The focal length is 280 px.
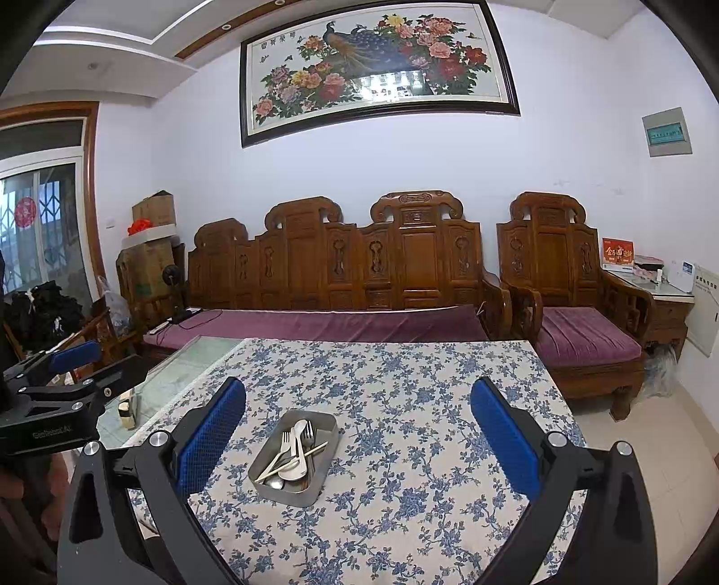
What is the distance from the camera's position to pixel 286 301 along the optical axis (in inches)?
67.47

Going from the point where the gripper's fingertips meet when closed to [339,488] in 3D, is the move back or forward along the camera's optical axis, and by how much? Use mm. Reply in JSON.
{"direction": "forward", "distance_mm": 288}

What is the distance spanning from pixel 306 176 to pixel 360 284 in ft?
2.491

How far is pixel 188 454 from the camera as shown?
6.6cm

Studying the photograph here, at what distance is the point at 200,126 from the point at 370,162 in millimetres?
1464

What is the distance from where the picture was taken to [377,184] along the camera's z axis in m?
1.496

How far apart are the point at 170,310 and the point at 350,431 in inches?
72.57

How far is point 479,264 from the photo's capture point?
140.5 centimetres

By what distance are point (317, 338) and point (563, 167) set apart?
5.619 feet

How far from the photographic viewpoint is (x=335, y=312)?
158.8 cm

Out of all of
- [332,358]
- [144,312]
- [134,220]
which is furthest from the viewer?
[134,220]

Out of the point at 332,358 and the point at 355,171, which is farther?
the point at 355,171

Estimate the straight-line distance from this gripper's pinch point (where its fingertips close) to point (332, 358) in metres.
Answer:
0.768

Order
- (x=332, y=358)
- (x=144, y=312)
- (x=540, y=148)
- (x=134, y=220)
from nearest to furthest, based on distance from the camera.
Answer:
(x=332, y=358) < (x=540, y=148) < (x=144, y=312) < (x=134, y=220)

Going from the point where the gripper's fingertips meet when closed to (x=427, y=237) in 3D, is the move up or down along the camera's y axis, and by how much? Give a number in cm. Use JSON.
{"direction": "up", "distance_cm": 40.2}

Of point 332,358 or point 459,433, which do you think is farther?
point 332,358

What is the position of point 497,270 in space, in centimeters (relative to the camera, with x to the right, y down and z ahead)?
(81.1, -19.2, 145.7)

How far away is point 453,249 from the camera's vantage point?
56.73 inches

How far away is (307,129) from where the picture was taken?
4.821 ft

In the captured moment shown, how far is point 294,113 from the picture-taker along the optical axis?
1443mm

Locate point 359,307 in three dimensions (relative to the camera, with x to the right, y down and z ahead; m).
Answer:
(0.008, 0.019, 1.596)

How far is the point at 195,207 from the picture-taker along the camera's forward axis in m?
1.847

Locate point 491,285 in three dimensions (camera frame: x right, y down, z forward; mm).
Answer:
(561, -77, 1064)

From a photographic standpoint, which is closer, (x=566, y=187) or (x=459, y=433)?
(x=459, y=433)

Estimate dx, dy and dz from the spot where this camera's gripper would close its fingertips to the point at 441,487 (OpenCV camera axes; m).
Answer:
(0.146, 0.284, 0.263)

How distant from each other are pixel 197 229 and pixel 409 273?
5.461 feet

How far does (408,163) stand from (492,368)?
121.4 cm
